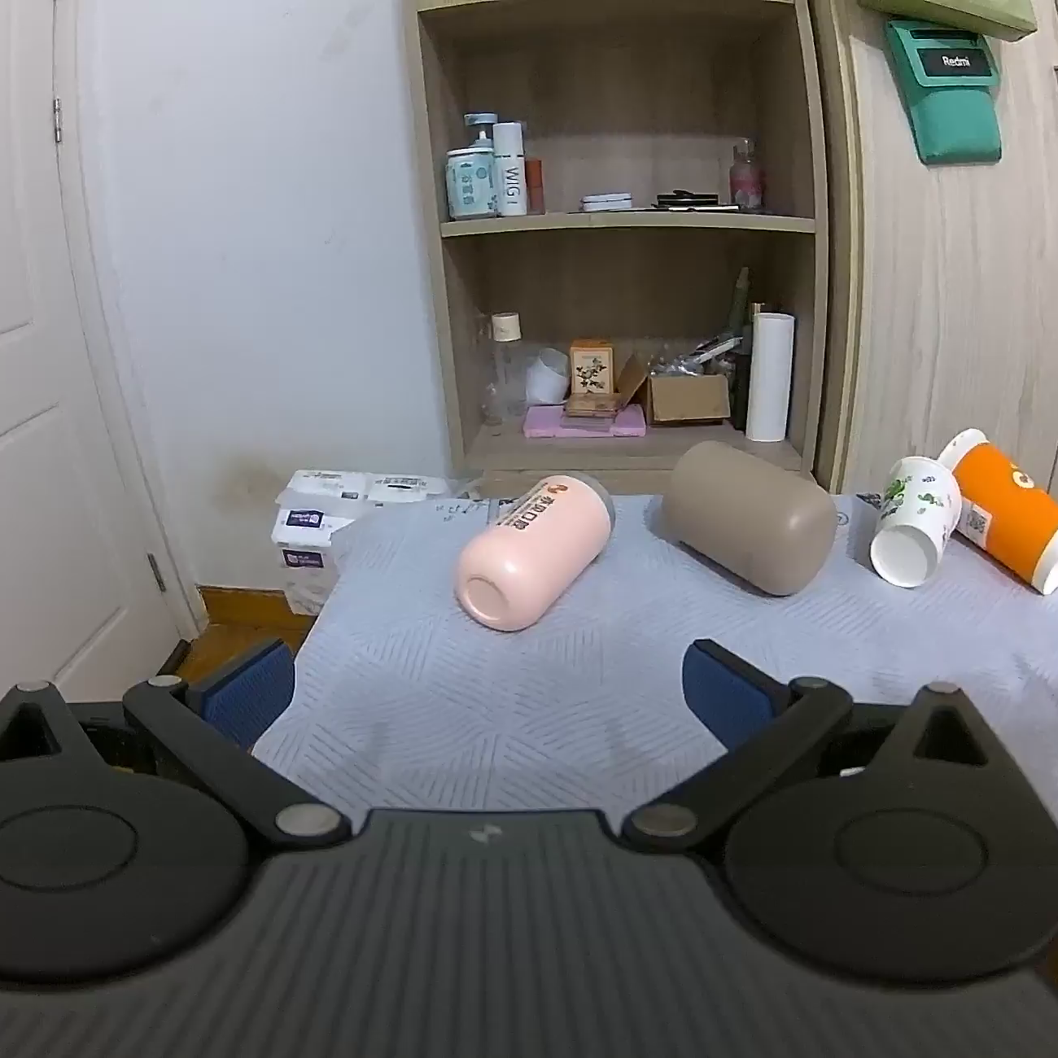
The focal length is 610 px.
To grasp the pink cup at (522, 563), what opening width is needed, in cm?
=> Around 5.8 centimeters.
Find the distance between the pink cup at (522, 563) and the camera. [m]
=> Around 0.334 meters.
